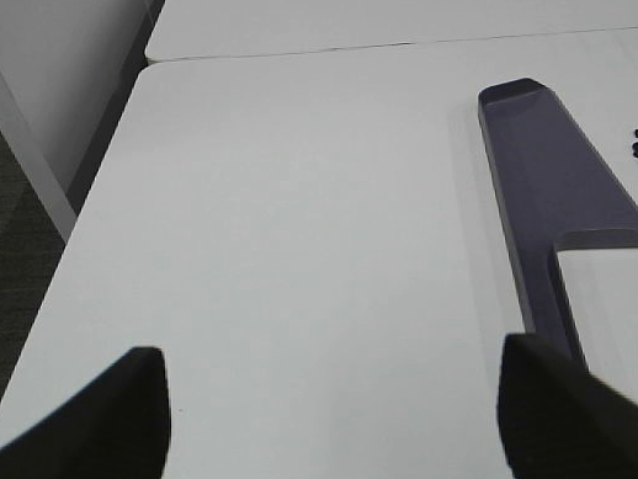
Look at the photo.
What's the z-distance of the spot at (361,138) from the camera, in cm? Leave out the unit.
56.0
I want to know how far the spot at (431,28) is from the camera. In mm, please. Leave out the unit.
674
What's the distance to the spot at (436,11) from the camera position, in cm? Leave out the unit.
69.6
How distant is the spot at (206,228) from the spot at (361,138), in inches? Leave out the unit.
6.6
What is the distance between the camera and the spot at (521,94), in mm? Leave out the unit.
581
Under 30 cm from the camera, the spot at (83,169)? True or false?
False
